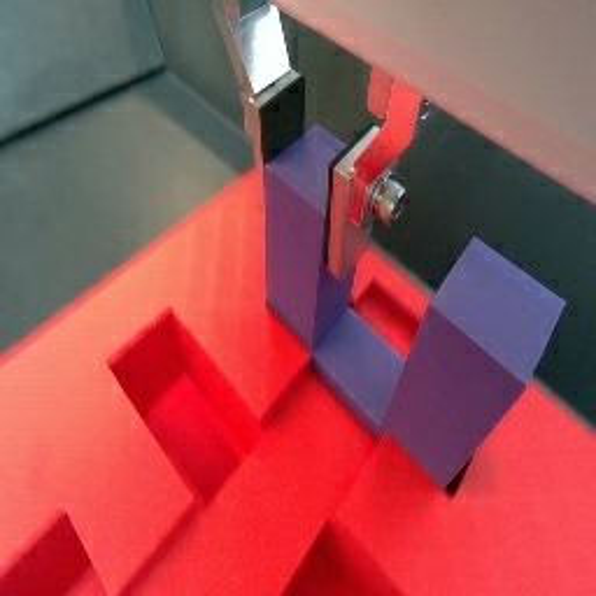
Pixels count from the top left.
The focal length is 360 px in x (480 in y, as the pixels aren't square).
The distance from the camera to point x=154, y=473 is 138 mm.
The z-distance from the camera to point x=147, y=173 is 306 mm.
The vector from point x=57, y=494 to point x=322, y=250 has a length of 118 mm.
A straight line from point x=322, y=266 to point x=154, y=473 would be 88 mm long.
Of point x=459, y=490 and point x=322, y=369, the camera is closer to point x=459, y=490.
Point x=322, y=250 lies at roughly 134 mm from the camera.
